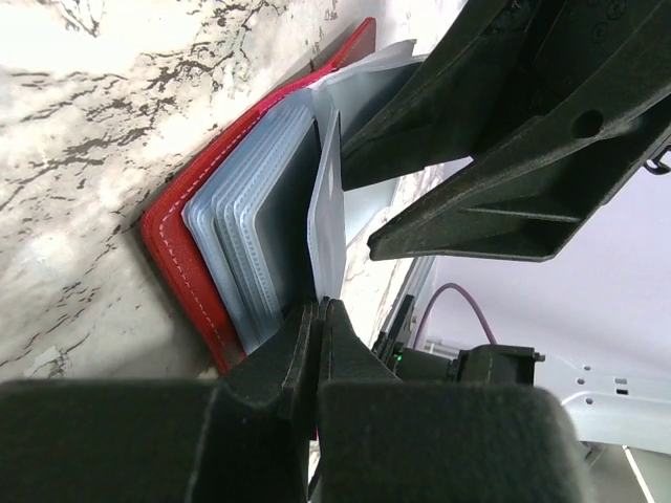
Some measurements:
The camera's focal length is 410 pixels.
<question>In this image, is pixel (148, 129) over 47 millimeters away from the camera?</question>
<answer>Yes</answer>
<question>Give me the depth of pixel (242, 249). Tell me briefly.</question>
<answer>The depth is 109 millimeters.</answer>
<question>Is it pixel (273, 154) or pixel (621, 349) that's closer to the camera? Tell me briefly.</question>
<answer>Pretty sure it's pixel (273, 154).</answer>
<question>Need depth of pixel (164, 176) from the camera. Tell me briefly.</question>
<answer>Somewhere near 102 millimeters.</answer>
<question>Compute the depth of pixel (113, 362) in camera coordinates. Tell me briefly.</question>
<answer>It's 98 millimeters away.</answer>
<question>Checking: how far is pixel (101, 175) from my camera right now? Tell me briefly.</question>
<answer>It's about 85 millimeters away.</answer>
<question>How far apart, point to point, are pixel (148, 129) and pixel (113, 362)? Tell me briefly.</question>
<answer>Looks like 56 millimeters.</answer>
